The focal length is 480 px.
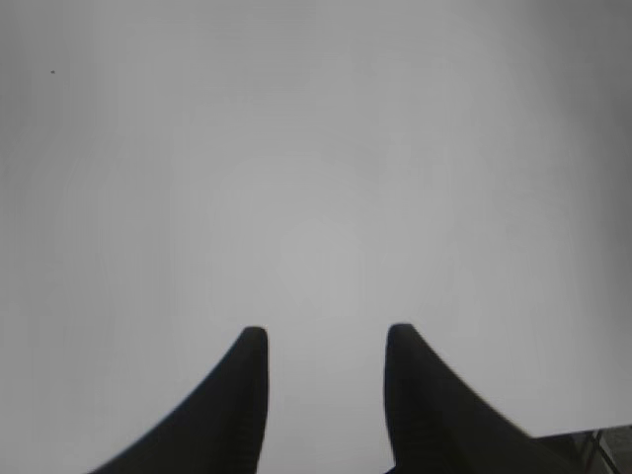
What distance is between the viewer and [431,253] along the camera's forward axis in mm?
306

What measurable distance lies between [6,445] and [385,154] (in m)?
0.330

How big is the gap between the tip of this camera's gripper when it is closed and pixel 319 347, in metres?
0.208

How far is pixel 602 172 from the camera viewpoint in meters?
0.295

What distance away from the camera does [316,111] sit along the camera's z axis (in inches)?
11.14

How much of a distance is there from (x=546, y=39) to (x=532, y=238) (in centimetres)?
11.6

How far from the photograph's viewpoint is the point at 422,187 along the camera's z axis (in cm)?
29.5

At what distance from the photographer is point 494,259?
1.008ft

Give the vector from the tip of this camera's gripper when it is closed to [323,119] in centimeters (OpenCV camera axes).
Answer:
(0.2, -9.4, 16.4)

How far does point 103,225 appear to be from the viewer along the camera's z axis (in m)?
0.301

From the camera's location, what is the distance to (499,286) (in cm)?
31.2

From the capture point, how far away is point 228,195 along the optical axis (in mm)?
296

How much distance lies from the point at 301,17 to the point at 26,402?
0.310 m

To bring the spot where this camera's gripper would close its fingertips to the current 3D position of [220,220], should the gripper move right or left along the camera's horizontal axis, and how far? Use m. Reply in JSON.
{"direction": "left", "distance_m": 0.062}

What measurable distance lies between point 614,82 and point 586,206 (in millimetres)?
74

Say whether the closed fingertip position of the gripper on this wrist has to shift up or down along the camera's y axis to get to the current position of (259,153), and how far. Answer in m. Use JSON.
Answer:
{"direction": "up", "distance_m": 0.076}

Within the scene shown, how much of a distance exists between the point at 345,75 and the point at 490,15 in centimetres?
8.5

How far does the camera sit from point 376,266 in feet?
1.011

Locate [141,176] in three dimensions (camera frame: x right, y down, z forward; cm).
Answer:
(-10.5, -2.7, 29.3)

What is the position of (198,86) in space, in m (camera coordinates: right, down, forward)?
(-0.067, -0.077, 0.279)

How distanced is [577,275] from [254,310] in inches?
8.14

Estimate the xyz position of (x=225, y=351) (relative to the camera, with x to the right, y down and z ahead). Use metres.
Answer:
(-0.060, 0.087, 0.324)
